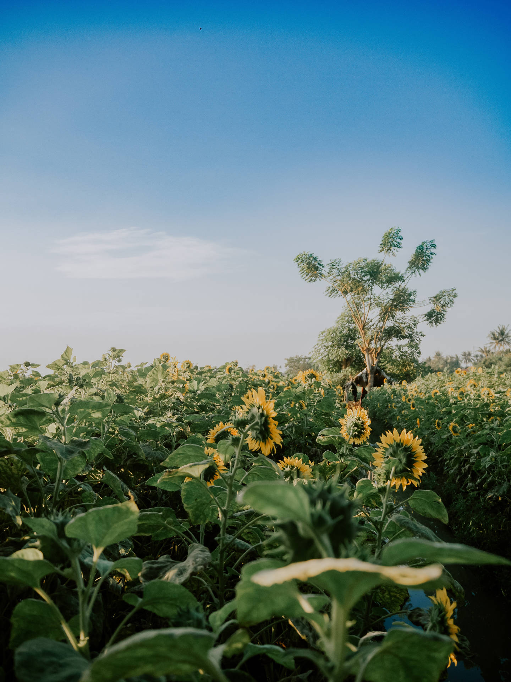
Report the depth value at the sunflower stem at column 383, row 515.
=> 1.262 m.
Report the depth value at the green leaf at column 163, row 598.
=> 0.810 m.
Report the depth value at the yellow sunflower at column 444, row 619.
=> 1.090 m.
Report the depth value at the large green leaf at column 346, row 576.
=> 0.572 m.
